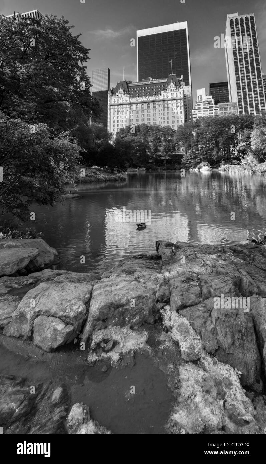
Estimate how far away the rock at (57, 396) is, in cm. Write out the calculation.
Edges: (60, 386), (52, 403)
Physical span ≈ 33.8 cm
Span in the image = √((60 - 52)² + (403 - 386)²) = 19 px
Focal length ≈ 220 px
Distance = focal length · physical span / span in the image = 220 · 33.8 / 19 = 391.4 cm
